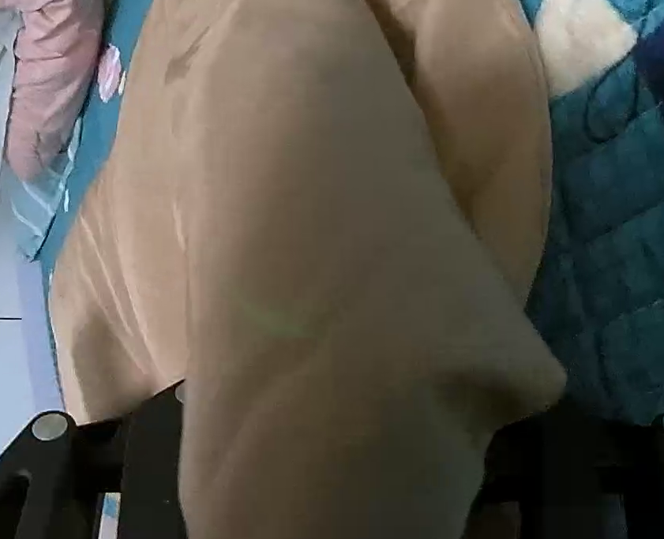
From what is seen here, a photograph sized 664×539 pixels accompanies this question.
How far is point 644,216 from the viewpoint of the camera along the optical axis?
0.275ft

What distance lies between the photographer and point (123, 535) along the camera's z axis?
0.181 ft

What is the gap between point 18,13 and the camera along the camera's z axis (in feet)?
1.400

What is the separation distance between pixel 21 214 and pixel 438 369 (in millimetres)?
1004

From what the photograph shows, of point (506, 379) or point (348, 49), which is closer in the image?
point (506, 379)

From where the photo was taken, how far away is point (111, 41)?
1.483 ft

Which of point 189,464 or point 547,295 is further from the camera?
point 547,295

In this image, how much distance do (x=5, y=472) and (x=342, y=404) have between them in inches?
2.27

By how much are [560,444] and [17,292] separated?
3.516 ft

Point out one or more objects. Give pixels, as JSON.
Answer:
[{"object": "tan garment", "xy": [324, 157]}]

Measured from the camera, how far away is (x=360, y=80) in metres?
0.095

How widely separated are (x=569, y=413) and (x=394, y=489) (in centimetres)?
3.7

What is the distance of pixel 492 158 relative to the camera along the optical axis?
0.100 meters

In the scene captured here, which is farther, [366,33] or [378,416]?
[366,33]

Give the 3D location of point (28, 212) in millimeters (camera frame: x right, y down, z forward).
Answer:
(-602, -85, 824)

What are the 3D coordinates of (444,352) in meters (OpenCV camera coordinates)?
(0.016, 0.013, 0.071)

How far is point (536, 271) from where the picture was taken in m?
0.106

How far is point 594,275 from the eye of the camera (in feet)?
0.310
